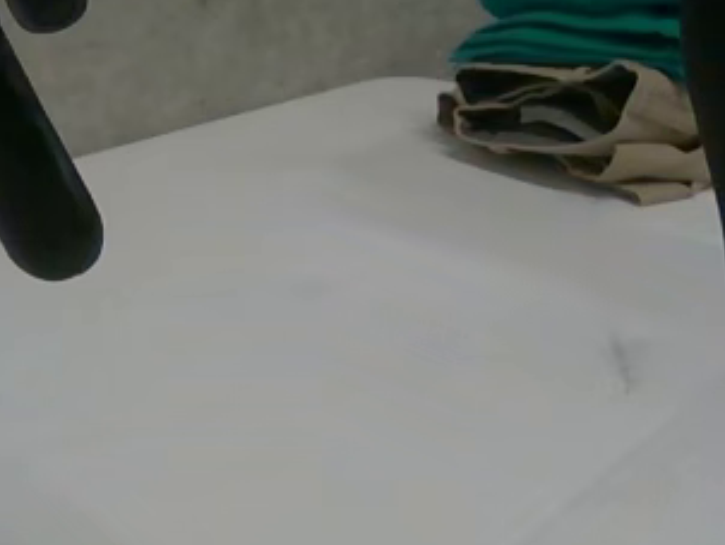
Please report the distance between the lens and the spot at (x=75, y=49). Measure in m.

0.739 m.

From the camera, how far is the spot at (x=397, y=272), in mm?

512 mm.

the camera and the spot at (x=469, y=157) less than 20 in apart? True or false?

False.

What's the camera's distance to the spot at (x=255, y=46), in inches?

34.3 in.

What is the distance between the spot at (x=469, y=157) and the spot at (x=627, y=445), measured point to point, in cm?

37.5 cm.

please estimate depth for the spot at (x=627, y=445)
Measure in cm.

35.9 cm.

